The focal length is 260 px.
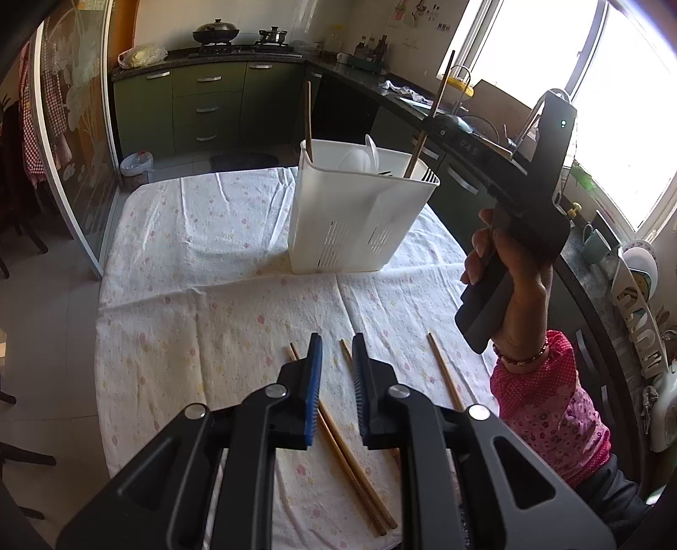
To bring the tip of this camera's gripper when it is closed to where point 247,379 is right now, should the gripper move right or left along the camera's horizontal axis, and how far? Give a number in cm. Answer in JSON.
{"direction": "left", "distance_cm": 9.0}

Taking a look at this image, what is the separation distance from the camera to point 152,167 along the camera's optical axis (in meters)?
1.271

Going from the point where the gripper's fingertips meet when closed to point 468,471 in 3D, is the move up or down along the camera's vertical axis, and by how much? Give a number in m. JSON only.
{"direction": "down", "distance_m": 0.019}

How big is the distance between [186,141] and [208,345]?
1779 millimetres

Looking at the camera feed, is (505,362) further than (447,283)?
No

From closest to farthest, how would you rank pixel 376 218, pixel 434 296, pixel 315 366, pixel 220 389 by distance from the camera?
pixel 315 366 → pixel 220 389 → pixel 376 218 → pixel 434 296

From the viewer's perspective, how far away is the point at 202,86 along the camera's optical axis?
3.693ft

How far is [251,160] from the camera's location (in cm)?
170.1

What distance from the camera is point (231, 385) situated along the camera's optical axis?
23.1 centimetres

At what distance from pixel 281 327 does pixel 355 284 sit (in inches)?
4.47

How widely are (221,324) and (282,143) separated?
191.0cm

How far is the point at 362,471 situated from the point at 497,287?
0.699 ft

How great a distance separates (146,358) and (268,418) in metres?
0.242

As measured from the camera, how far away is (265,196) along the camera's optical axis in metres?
0.409

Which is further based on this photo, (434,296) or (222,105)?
(222,105)

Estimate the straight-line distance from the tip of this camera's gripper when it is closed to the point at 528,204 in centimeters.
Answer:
15.6

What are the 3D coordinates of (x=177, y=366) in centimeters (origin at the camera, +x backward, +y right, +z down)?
(-22.3, -16.5, 9.2)

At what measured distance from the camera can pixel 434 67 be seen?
43.18 inches

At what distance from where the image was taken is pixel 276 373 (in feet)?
0.824

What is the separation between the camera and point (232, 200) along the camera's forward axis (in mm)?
386

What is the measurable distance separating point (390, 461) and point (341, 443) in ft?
0.194

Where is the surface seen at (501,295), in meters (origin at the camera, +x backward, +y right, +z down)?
(-0.176, 0.131, 0.014)

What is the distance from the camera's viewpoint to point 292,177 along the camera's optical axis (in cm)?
45.7

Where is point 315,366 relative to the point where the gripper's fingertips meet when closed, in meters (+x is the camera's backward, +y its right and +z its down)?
(0.036, -0.007, -0.001)

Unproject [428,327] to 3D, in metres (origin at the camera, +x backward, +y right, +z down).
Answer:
(-0.334, 0.126, 0.067)

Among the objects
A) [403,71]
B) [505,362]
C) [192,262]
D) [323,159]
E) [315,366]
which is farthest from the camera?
[403,71]

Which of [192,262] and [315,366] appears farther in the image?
[192,262]
